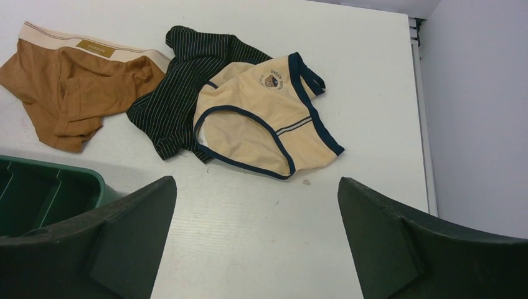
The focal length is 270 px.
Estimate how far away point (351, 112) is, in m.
0.450
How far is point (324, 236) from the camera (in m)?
0.371
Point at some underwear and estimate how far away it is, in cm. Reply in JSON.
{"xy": [78, 77], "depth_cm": 44.4}
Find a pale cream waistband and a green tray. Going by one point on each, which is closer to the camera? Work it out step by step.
Pale cream waistband: at (47, 38), depth ≈ 47.2 cm
Green tray: at (48, 182), depth ≈ 37.0 cm
Compare the depths: 37.0 < 47.2
Answer: green tray
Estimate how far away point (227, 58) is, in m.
0.447
